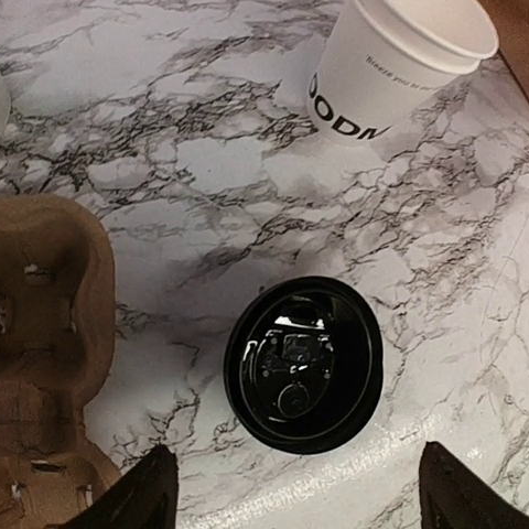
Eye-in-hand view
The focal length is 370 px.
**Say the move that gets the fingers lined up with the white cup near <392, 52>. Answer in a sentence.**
For the TCP to aim directly at the white cup near <392, 52>, the required in-plane correction is 4.9 cm to the right and 12.0 cm up.

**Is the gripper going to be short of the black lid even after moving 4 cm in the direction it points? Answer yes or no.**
yes

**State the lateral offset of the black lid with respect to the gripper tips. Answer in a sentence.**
Compared with the fingertips, the black lid sits off to the side by 0.4 cm to the right.

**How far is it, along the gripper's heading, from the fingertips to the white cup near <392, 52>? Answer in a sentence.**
The approach depth from the fingertips to the white cup near <392, 52> is about 13.0 cm.

